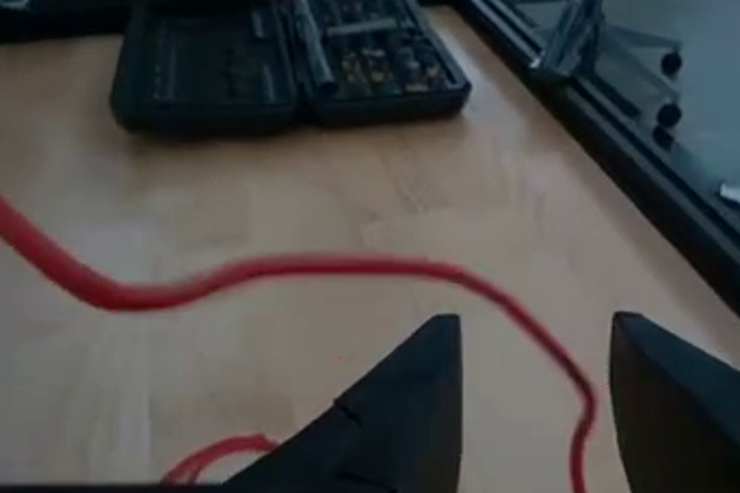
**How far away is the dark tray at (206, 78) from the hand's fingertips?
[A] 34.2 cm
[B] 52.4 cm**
[A] 34.2 cm

